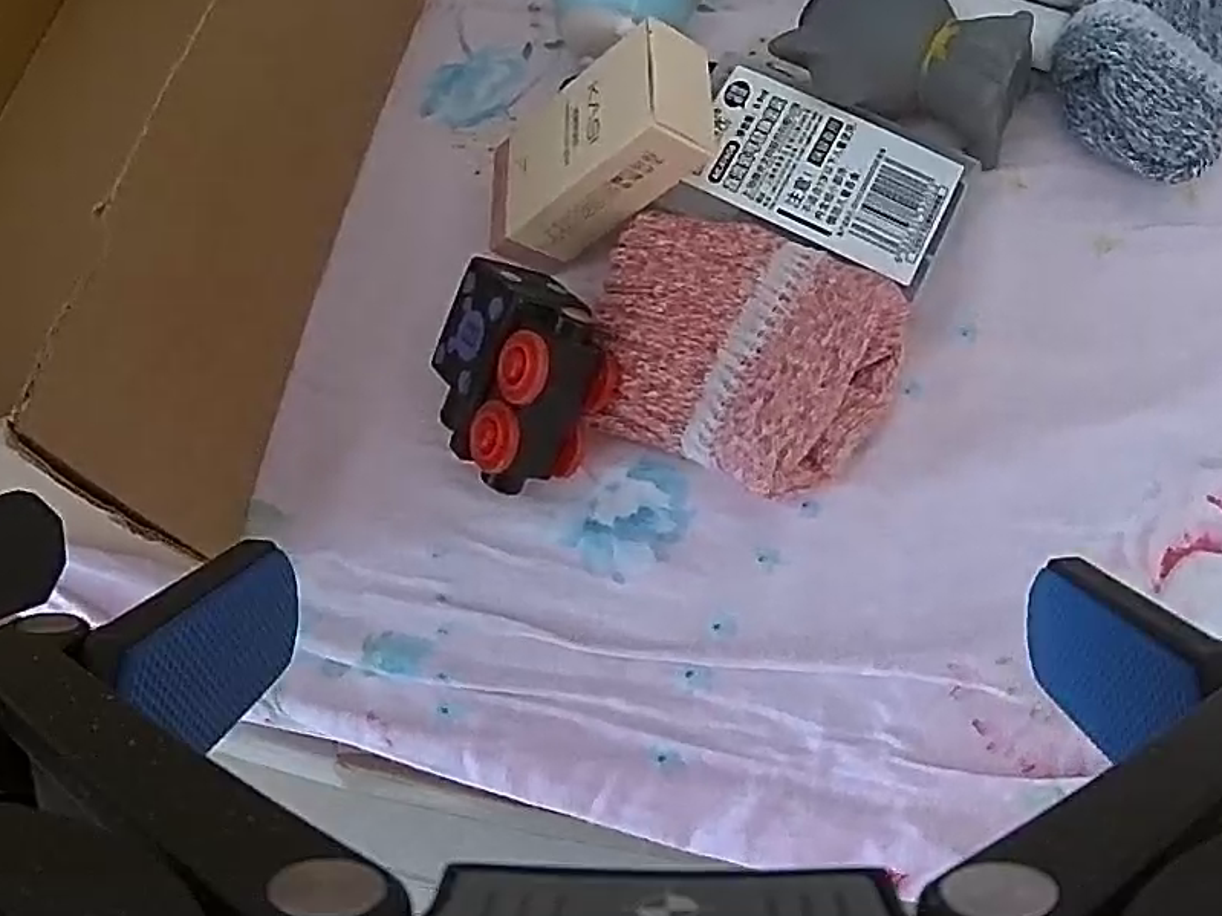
**Looking at the toy train at pixel (522,355), how wide is it? I need it in inches. No need to be exact. Digits only.**
2

**I want to know how far the toy train at pixel (522,355) is from the cardboard box at pixel (29,231). I need it in inches. No need to be exact. Digits only.**
10

